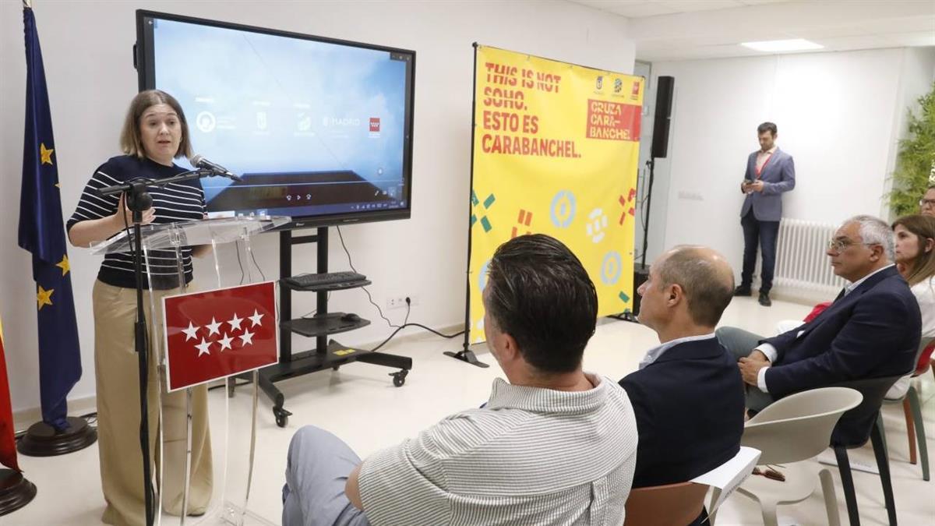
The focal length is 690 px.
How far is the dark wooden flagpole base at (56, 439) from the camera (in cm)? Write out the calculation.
Edges: (16, 443), (96, 431)
Real size across the view ~ 34.2 cm
Size in pixels = sqrt((96 - 16)**2 + (443 - 431)**2) = 81 px
Depth = focal length * real size / size in pixels = 690 * 34.2 / 81 = 291.3 cm
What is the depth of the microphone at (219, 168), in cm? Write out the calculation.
Edges: (191, 157), (240, 180)
Real size across the view ~ 14.7 cm
Size in pixels = sqrt((240 - 191)**2 + (180 - 157)**2) = 54 px
Depth = focal length * real size / size in pixels = 690 * 14.7 / 54 = 187.8 cm
